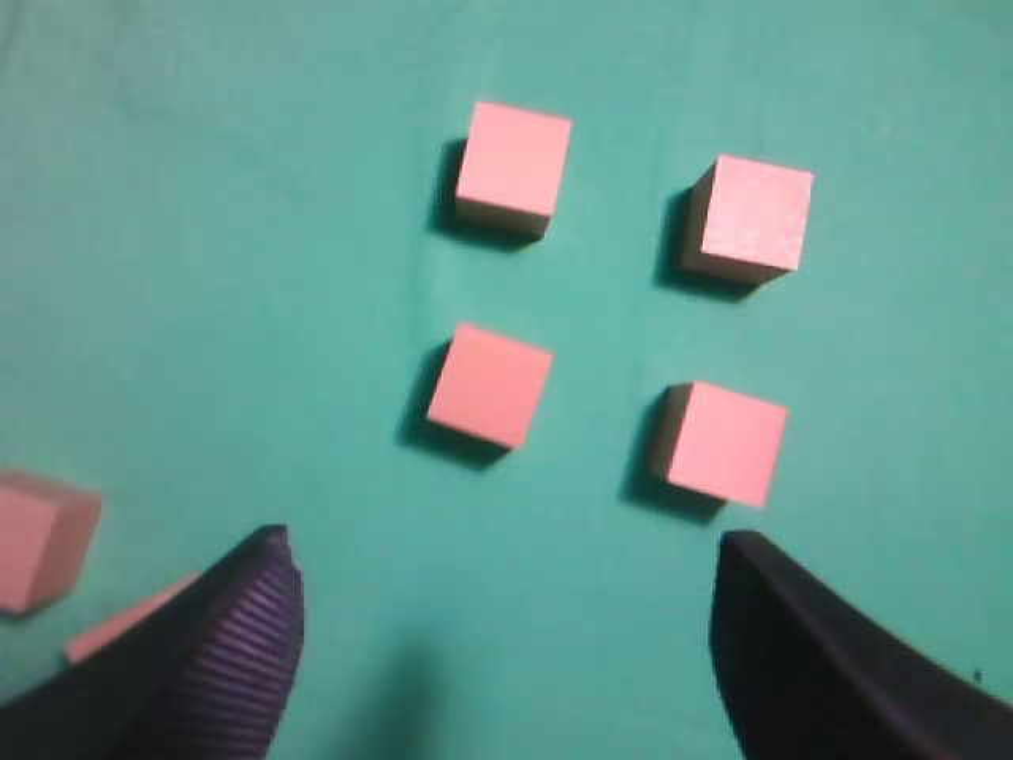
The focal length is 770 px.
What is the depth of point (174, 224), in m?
0.265
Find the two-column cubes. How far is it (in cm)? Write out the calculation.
Position in the image: (491, 385)
Endpoints: (441, 371), (538, 404)
Size in pixels = sqrt((538 - 441)^2 + (404 - 371)^2) = 102 px
Physical size: about 3.1 cm
Depth = focal length * physical size / size in pixels = 770 * 3.1 / 102 = 23.4 cm
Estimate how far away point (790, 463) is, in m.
0.266
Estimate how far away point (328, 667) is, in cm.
25.3
